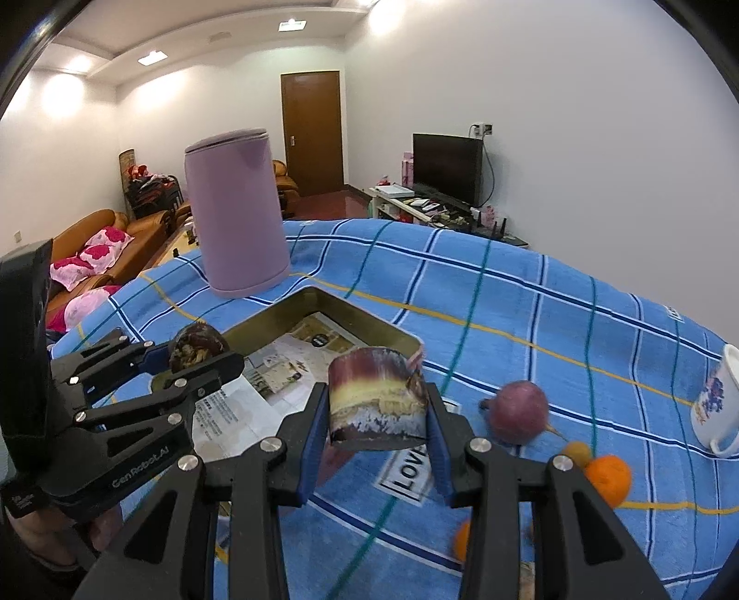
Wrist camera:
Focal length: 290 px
What is the depth value of the spot at (444, 480) (millimeters)? 70
Distance of the cut chunk at (373, 397) from the lens (millimeters)? 95
i need the depth for the spot at (343, 183)
(Unit: millimeters) 4232
please estimate depth for the spot at (352, 376)
(Unit: millimeters) 102
How far away does the spot at (271, 225) sit from the point where this was shot (millimeters)? 363
Any idea how far the cut chunk at (373, 397) is from the spot at (352, 376) (millimeters)? 12
